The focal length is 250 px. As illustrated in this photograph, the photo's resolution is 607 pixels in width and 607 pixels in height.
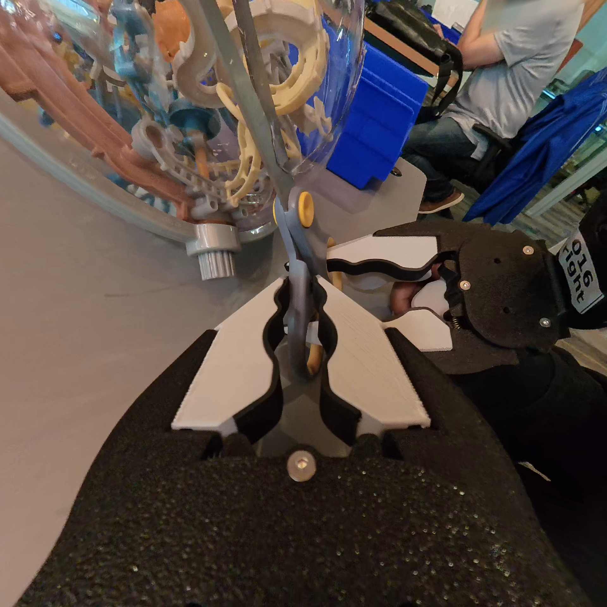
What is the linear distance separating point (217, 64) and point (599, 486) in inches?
14.89

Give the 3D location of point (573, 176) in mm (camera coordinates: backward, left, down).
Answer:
(-2720, -2888, -1359)

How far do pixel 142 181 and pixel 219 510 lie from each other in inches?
4.50

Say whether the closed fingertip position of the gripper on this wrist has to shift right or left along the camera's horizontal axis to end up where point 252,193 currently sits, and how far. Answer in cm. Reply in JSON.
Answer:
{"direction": "left", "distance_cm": 2.6}

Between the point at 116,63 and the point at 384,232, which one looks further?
the point at 384,232

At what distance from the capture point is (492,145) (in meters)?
1.37

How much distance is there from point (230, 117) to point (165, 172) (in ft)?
0.12

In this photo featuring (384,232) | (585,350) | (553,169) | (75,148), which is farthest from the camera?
(585,350)

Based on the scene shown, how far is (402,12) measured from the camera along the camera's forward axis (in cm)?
111.4

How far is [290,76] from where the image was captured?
0.11 m

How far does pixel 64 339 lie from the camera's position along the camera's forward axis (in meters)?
0.14

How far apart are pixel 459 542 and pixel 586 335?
115.57 inches

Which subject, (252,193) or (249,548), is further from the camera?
(252,193)

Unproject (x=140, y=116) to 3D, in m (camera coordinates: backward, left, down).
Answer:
(-0.089, 0.057, -0.065)

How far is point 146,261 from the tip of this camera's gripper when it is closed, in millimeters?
114

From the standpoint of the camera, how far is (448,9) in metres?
1.70

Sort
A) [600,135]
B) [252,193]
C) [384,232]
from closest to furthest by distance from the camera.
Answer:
[252,193]
[384,232]
[600,135]

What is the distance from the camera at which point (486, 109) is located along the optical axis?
4.376ft

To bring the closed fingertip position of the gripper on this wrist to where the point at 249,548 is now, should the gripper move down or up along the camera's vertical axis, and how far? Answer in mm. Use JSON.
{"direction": "down", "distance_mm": 54}

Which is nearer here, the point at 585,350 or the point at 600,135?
the point at 585,350

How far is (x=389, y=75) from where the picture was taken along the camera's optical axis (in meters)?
0.40

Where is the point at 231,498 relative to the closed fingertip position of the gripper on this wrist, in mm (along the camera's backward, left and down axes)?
(106, 13, 50)

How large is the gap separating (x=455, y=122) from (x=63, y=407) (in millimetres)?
1872

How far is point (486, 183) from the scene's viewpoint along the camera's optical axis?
1.53 meters

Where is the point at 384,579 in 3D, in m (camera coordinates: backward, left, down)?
(-0.039, -0.012, 0.042)

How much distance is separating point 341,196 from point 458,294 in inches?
8.64

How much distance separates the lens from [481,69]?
4.244 feet
